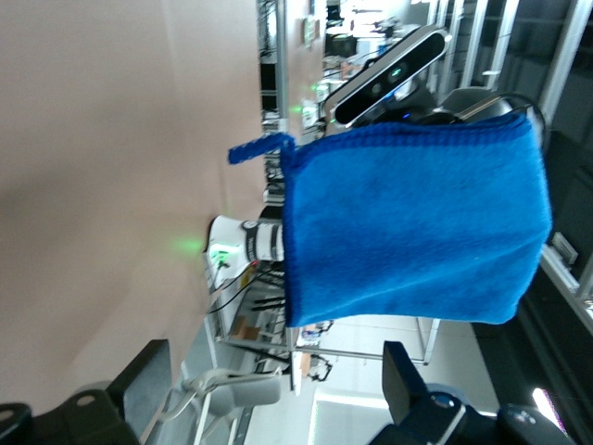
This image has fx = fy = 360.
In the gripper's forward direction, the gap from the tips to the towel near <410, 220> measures 2 inches.
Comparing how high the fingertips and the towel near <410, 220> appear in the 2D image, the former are lower.
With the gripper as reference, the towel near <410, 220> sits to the right.
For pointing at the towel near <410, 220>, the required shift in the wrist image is up.
